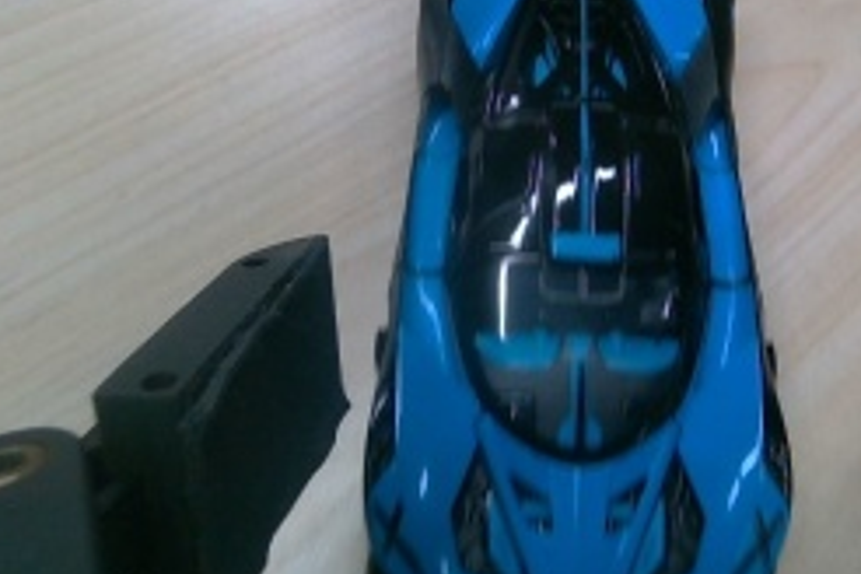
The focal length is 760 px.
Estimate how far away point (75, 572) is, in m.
0.050
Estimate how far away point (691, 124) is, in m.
0.141
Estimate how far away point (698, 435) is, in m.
0.121
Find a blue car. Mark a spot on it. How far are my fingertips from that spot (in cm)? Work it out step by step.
Where the fingertips would meet: pixel (604, 282), depth ≈ 11.4 cm
Blue car: pixel (579, 460), depth ≈ 11.8 cm
Forward = object depth - fingertip depth = 11.8 - 11.4 = 0.4 cm
Right of the fingertips ≈ -0.3 cm
Down from the fingertips ≈ 2.8 cm
Total distance = sqrt(forward^2 + right^2 + down^2) = sqrt(0.4^2 + (-0.3)^2 + 2.8^2) = 2.8 cm
